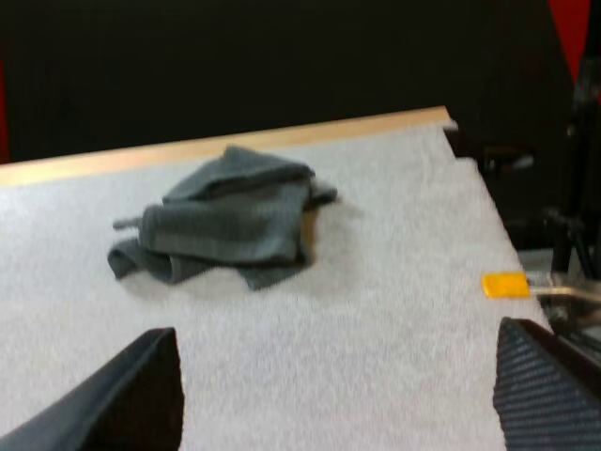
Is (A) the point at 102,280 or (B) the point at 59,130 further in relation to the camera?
(B) the point at 59,130

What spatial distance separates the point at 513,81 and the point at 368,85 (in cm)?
33.1

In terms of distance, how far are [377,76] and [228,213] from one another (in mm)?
861

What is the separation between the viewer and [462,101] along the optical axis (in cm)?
130.4

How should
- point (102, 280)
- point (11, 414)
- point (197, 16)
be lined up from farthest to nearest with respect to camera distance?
point (197, 16) → point (102, 280) → point (11, 414)

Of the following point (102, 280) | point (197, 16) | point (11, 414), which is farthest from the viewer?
point (197, 16)

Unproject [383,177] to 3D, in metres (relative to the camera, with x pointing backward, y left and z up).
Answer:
(-0.625, -0.083, 0.063)

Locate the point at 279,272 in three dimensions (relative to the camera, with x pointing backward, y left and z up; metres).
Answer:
(-0.524, 0.026, -0.035)

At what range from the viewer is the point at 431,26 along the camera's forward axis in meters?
1.27

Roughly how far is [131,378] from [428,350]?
370 millimetres

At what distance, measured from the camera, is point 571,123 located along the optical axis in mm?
931

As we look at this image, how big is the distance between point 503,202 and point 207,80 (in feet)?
2.25

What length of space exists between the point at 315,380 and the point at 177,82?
1005 millimetres

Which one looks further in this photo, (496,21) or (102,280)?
(496,21)

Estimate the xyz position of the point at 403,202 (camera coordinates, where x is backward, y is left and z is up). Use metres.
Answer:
(-0.584, -0.098, 0.033)

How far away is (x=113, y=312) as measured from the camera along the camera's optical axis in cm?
52.7

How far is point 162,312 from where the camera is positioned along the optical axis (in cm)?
51.6

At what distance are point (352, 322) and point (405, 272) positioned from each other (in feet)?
0.24

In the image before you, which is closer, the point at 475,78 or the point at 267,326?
the point at 267,326

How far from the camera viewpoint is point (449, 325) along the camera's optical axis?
44.9 cm

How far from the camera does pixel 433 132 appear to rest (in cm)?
68.4

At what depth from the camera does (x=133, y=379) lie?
9.0 centimetres

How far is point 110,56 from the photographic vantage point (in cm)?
127.9
